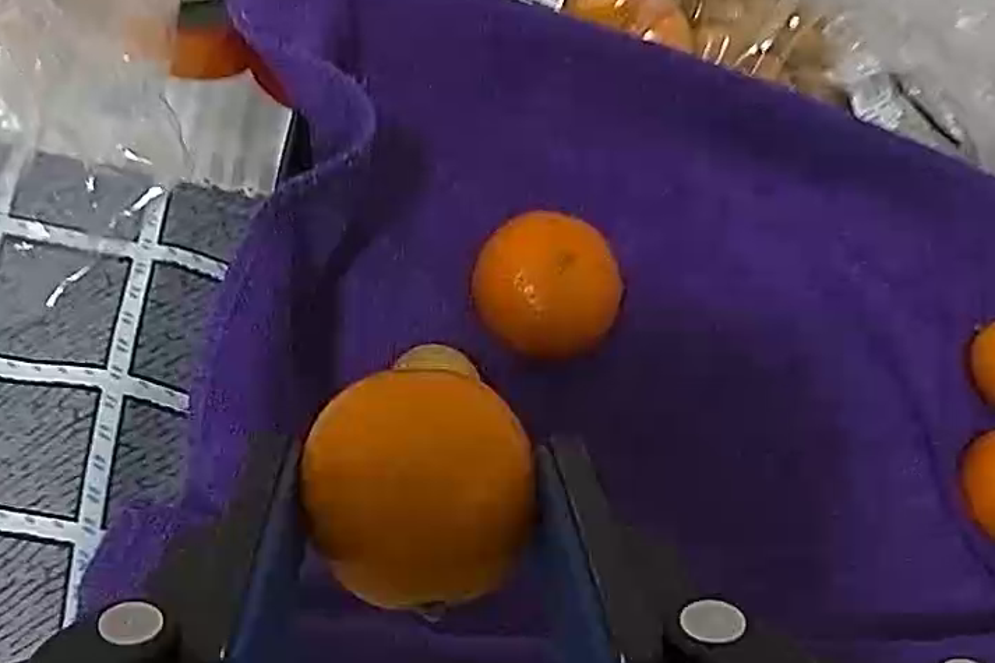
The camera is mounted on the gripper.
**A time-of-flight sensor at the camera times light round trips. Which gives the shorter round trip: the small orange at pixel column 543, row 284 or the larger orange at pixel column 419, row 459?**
the larger orange

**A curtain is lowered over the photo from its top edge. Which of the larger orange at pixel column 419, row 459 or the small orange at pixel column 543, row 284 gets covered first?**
the small orange

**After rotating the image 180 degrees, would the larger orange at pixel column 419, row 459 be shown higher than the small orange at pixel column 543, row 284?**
yes

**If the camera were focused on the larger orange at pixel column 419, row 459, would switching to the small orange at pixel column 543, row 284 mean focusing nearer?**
no

